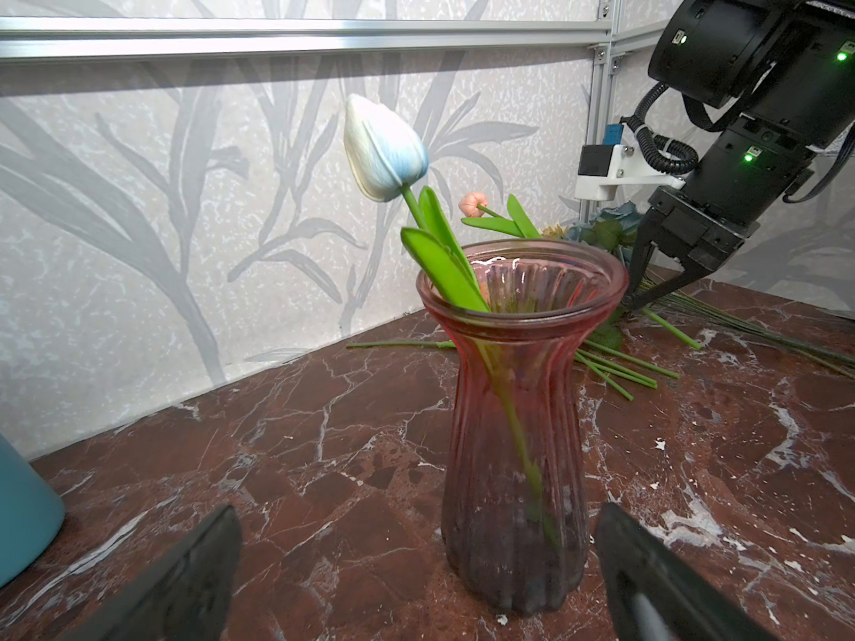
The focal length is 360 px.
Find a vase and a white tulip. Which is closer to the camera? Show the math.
Vase: at (552, 286), depth ~ 20.9 cm
White tulip: at (388, 158), depth ~ 15.7 cm
Compare the depths: 15.7 < 20.9
Answer: white tulip
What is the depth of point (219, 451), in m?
0.402
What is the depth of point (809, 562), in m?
0.251
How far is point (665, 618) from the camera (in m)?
0.070
